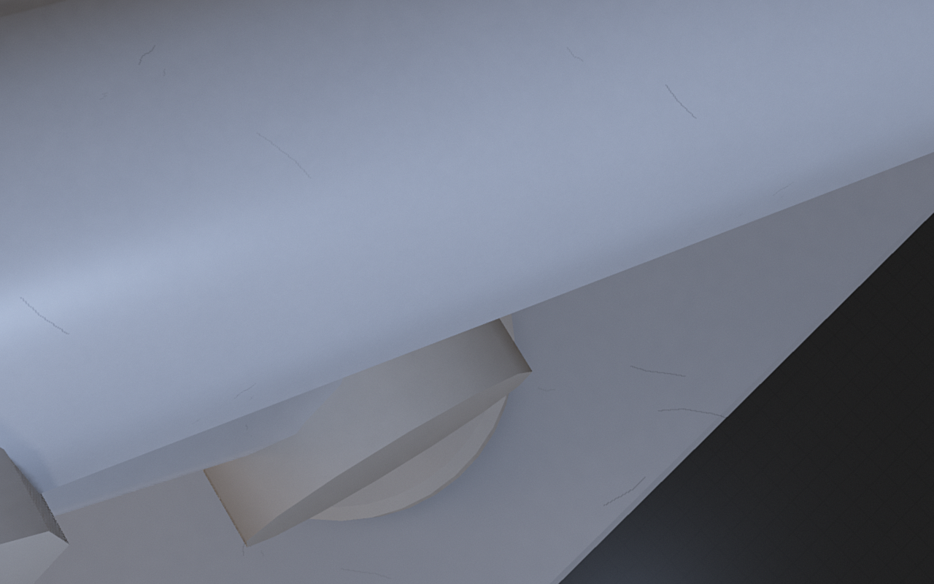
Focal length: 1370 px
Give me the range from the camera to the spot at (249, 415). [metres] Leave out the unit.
0.261
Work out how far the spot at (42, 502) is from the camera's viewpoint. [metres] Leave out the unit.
0.167
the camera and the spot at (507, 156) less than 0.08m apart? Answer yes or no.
No.
